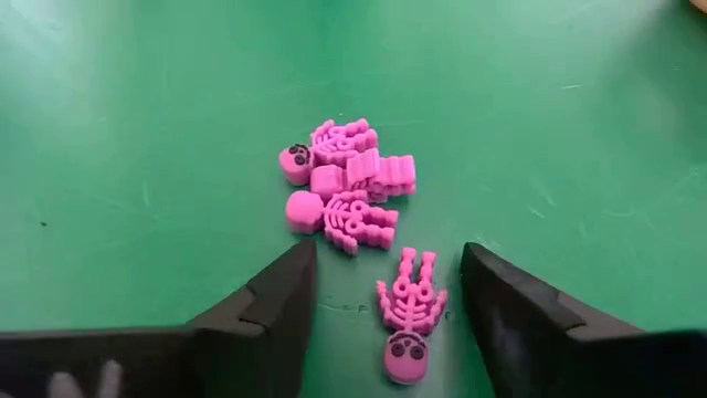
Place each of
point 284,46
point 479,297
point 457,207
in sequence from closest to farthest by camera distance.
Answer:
point 479,297 → point 457,207 → point 284,46

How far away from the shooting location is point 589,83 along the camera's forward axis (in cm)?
13.3

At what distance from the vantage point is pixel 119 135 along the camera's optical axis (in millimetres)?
124

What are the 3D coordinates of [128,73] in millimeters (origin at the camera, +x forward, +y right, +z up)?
(134, -86, 48)

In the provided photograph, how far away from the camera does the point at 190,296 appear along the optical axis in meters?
0.103

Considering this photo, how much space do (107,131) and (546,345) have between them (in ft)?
0.474

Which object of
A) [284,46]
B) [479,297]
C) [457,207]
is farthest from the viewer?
[284,46]

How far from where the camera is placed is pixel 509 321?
0.253 ft

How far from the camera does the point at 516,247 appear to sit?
0.354ft

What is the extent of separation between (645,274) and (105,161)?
174mm

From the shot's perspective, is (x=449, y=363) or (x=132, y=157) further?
(x=132, y=157)

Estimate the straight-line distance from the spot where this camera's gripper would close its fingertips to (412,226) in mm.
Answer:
13

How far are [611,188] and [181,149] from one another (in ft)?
0.470

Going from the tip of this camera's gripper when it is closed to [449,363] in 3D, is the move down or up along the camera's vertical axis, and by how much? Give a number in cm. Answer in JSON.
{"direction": "down", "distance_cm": 2.6}

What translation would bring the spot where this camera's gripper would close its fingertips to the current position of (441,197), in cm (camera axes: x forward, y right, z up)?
(0.5, 1.7, 1.9)

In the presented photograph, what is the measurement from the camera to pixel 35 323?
99mm

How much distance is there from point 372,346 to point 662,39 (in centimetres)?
16.3

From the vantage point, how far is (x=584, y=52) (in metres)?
0.139

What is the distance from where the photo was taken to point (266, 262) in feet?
0.350

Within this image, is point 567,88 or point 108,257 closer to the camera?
point 108,257

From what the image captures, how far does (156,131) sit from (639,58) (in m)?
0.183

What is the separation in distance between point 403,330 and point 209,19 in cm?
14.0

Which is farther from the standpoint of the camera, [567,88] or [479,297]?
[567,88]

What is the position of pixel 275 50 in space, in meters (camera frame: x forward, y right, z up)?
(0.139, -0.031, 0.058)

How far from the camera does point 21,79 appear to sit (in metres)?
0.132

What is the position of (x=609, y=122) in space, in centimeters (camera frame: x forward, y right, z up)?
(12.6, 9.0, 2.7)

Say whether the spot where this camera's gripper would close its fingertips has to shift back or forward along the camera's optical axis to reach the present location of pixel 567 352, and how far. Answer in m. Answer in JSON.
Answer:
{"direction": "back", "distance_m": 0.049}
